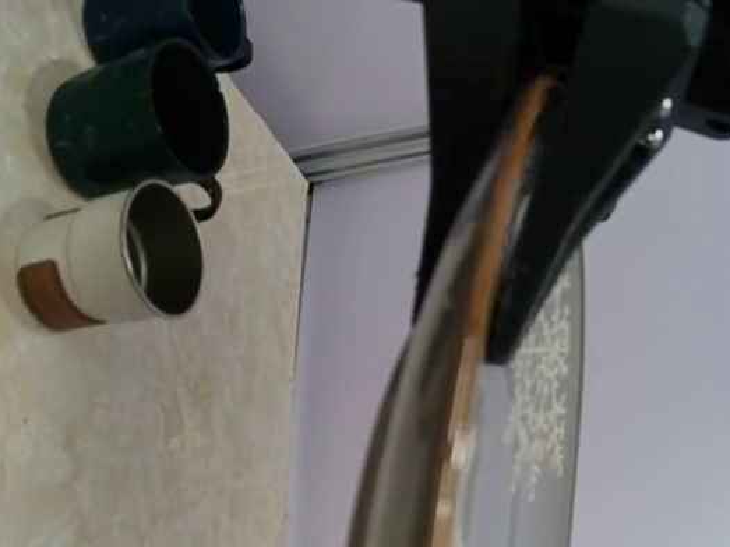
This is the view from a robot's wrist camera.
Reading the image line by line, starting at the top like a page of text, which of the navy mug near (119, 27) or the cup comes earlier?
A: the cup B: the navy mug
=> B: the navy mug
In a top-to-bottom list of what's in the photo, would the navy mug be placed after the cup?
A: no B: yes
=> A: no
